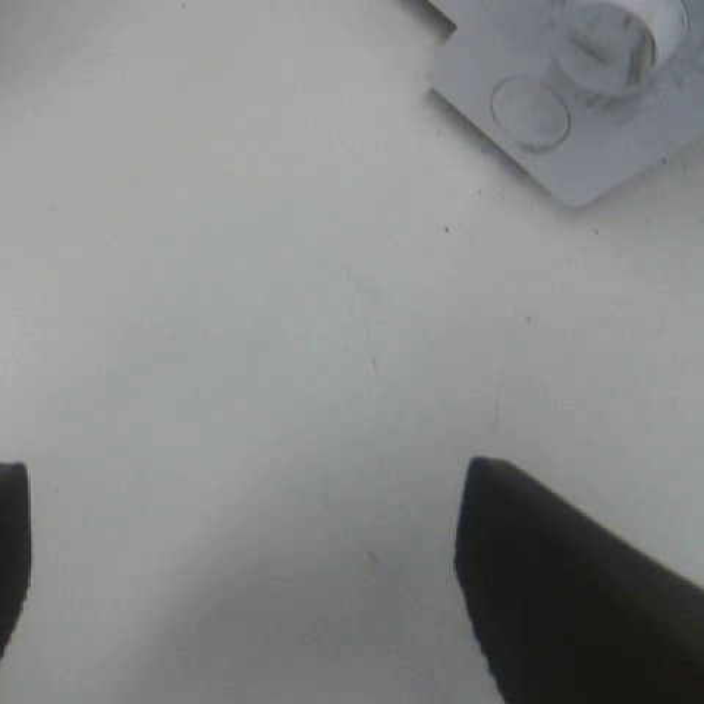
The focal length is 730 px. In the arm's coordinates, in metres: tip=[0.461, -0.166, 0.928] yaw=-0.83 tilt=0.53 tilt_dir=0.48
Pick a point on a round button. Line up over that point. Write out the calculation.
Round button: at (531, 113)
Where the gripper would land: (165, 465)
Gap right in the image ~ 0.148 m
Gap up in the image ~ 0.147 m
Image right, in the arm's axes = (cos(yaw), sin(yaw)) = (cos(-0.83), sin(-0.83)) = (0.675, -0.738)
Image up, in the arm's axes = (-sin(yaw), cos(yaw)) = (0.738, 0.675)
Move = gap right * image right + gap up * image up = 0.148 * (0.675, -0.738) + 0.147 * (0.738, 0.675) = (0.208, -0.010) m
New position = tip + move = (0.461, -0.166) + (0.208, -0.010) = (0.669, -0.176) m
Length of the move = sqrt(0.208**2 + (-0.010)**2) = 0.208 m
Already lined up (within 0.02 m)? 0.208 >= 0.02, so no
